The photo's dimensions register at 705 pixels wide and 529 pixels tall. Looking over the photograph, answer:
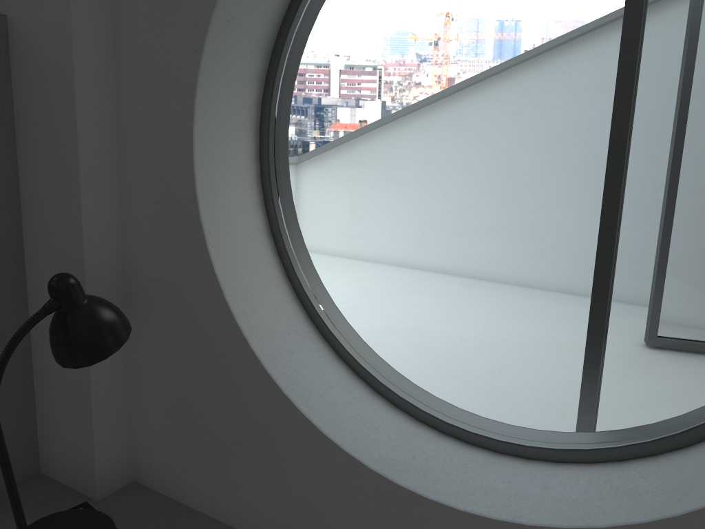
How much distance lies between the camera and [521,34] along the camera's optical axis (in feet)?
102

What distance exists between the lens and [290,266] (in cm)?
178

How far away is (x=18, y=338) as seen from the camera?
126cm

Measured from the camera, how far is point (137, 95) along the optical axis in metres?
1.62

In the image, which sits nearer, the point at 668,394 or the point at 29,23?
the point at 29,23

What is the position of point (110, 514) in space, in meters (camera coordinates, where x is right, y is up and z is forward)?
(-0.68, -0.76, 1.73)

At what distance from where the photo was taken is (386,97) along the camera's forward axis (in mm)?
32046

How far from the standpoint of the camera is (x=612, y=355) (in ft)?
112

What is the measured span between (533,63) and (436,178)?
4.94m

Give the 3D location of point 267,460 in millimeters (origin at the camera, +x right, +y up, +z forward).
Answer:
(-220, -555, 1580)

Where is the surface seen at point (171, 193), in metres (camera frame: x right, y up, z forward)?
(-0.48, 0.14, 1.61)

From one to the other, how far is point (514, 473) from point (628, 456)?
25 cm

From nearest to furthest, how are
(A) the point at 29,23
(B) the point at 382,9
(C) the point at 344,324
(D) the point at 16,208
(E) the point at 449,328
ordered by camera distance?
(A) the point at 29,23 → (D) the point at 16,208 → (C) the point at 344,324 → (E) the point at 449,328 → (B) the point at 382,9

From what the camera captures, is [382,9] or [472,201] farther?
[382,9]

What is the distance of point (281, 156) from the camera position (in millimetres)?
18969

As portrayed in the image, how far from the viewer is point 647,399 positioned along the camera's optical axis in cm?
3271

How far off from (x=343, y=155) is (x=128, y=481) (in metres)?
20.4

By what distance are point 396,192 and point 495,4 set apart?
48.4ft

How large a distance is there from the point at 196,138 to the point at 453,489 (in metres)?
1.05

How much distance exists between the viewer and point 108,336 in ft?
4.46

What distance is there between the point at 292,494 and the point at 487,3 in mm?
32743

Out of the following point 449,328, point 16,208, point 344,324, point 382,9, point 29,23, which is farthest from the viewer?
point 382,9

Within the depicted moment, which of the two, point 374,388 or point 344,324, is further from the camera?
point 344,324
